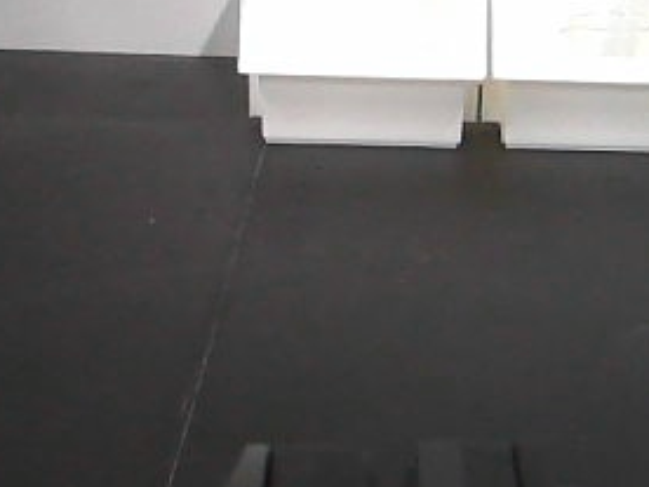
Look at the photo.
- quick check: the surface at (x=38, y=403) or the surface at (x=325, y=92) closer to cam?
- the surface at (x=38, y=403)
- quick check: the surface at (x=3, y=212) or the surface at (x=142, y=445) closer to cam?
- the surface at (x=142, y=445)
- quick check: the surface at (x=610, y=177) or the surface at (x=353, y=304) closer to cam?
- the surface at (x=353, y=304)
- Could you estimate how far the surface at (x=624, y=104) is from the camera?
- 71.0 cm
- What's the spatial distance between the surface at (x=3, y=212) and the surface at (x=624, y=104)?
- 37.1 cm
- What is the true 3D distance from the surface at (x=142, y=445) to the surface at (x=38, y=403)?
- 5.3 cm
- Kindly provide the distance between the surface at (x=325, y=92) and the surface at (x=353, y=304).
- 21.9 cm
